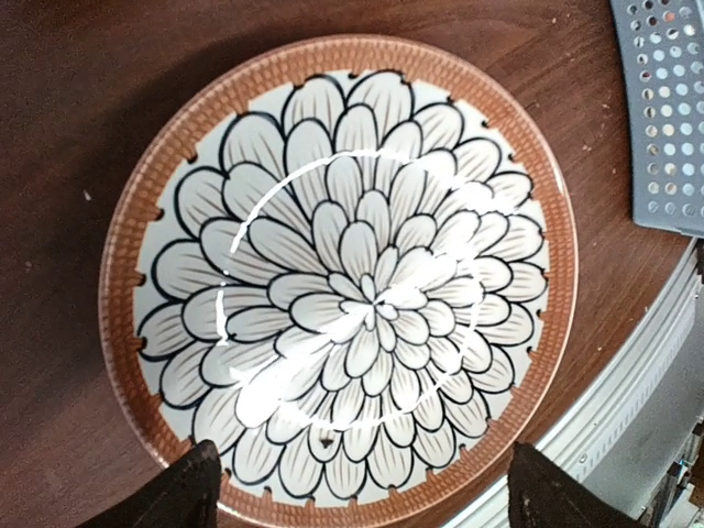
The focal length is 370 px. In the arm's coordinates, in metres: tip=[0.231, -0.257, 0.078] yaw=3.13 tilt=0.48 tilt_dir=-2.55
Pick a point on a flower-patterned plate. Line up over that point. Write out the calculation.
Flower-patterned plate: pixel (330, 55)
Where the gripper would land: (307, 379)
Offset right in the image ≈ 0.003 m
Offset up in the image ≈ 0.122 m
Image right, in the arm's axes = (cos(yaw), sin(yaw)) = (cos(3.13), sin(3.13)) = (-1.000, 0.012)
Image up, in the arm's axes = (-sin(yaw), cos(yaw)) = (-0.012, -1.000)
Move = offset right × image right + offset up × image up = 0.003 × (-1.000, 0.012) + 0.122 × (-0.012, -1.000) = (-0.004, -0.122) m
Target = tip + move = (0.231, -0.257) + (-0.004, -0.122) = (0.227, -0.379) m
Distance to move = √((-0.004)² + (-0.122)²) = 0.122 m
Lined up before moving (within 0.02 m)? 0.122 ≥ 0.02, so no
